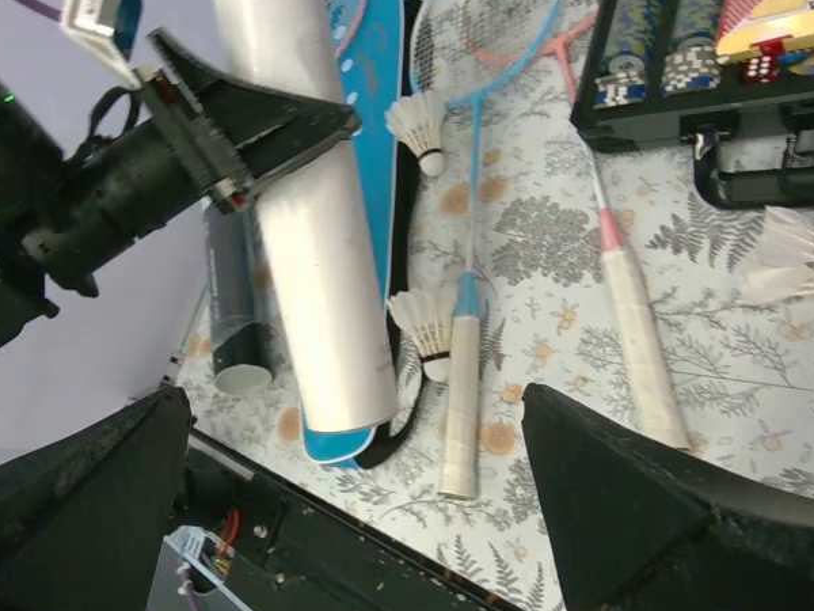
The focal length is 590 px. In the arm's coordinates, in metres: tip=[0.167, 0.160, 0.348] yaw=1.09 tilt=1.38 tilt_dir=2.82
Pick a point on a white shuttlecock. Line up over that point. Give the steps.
White shuttlecock: at (805, 265)
Spot straight below the gripper: (687, 524)
Error right in the picture ≈ 0.108 m
Error up in the picture ≈ 0.143 m
Picture right, in the arm's axes = (cos(yaw), sin(yaw)) = (cos(1.09), sin(1.09)) = (0.462, 0.887)
Picture up, in the arm's axes = (-sin(yaw), cos(yaw)) = (-0.887, 0.462)
Move = error right × picture right + error up × picture up = 0.108 × (0.462, 0.887) + 0.143 × (-0.887, 0.462) = (-0.077, 0.162) m
New position = tip + move = (0.167, 0.160) + (-0.077, 0.162) = (0.090, 0.322) m
Length of the move = √((-0.077)² + 0.162²) = 0.179 m
Lined up already (within 0.02 m)? 0.179 ≥ 0.02, so no
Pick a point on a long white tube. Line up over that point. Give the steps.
Long white tube: at (273, 25)
Spot straight below the gripper: (687, 524)
Error right in the picture ≈ -0.095 m
Error up in the picture ≈ 0.258 m
Picture right, in the arm's axes = (cos(yaw), sin(yaw)) = (cos(1.09), sin(1.09)) = (0.462, 0.887)
Picture up, in the arm's axes = (-sin(yaw), cos(yaw)) = (-0.887, 0.462)
Move = error right × picture right + error up × picture up = -0.095 × (0.462, 0.887) + 0.258 × (-0.887, 0.462) = (-0.273, 0.035) m
New position = tip + move = (0.167, 0.160) + (-0.273, 0.035) = (-0.106, 0.195) m
Length of the move = √((-0.273)² + 0.035²) = 0.275 m
Lined up already (within 0.02 m)? 0.275 ≥ 0.02, so no
